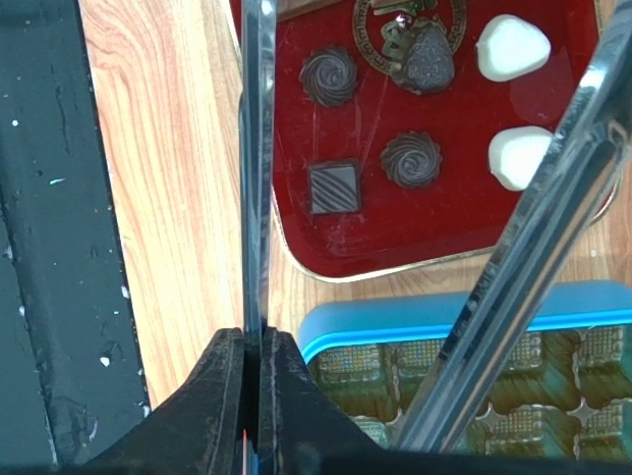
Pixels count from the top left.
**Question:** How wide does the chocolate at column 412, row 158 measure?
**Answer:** Around 2.8 centimetres.

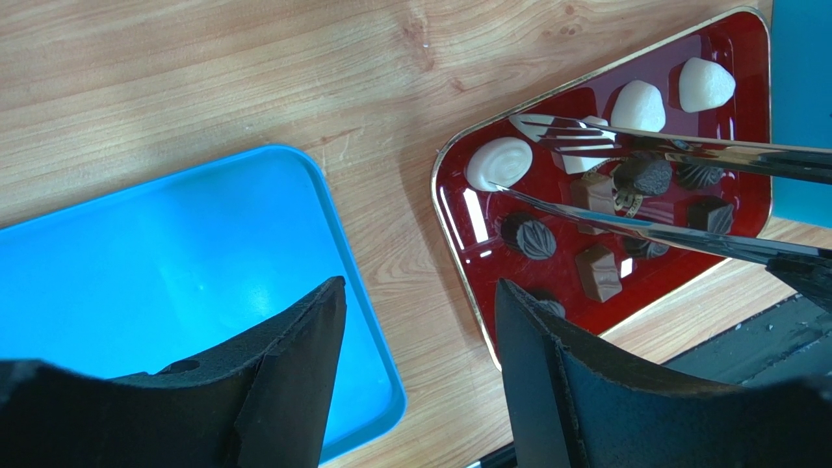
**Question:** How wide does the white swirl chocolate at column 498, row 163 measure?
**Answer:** Around 2.7 centimetres.

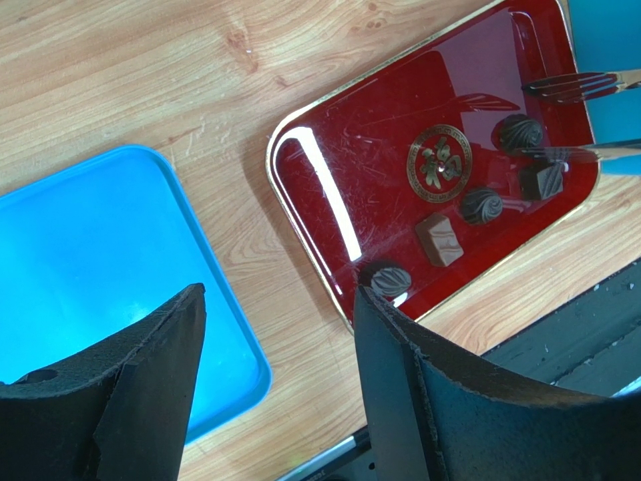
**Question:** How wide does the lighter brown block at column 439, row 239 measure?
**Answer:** Around 2.4 centimetres.

